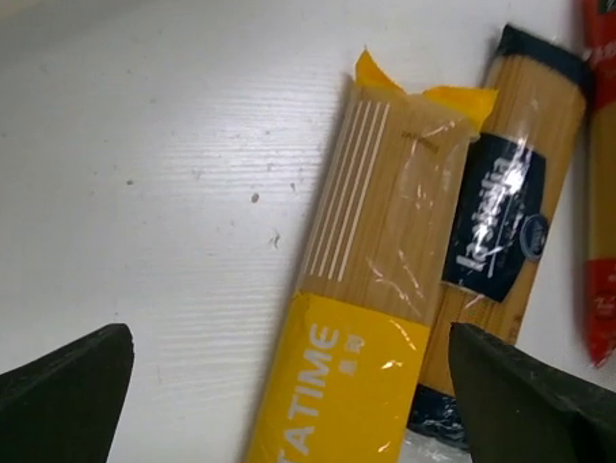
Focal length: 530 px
the yellow pack at pixel 331,446 depth (from camera) - 27.6 cm.
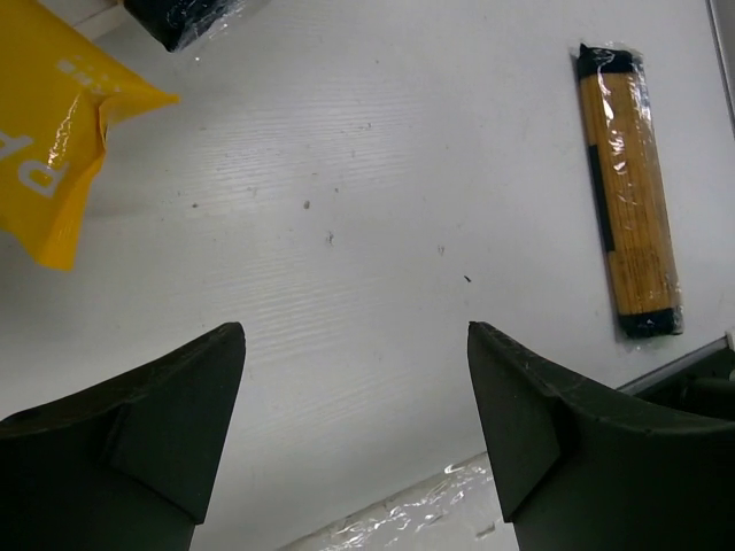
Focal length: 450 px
the orange-brown pack at pixel 631,195 depth (from camera) - 41.2 cm.
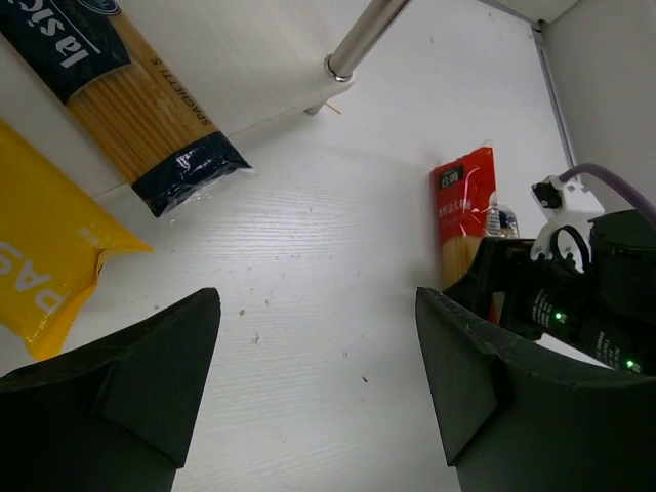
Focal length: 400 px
the silver shelf leg at pixel 365,36 depth (from camera) - 34.2 cm.
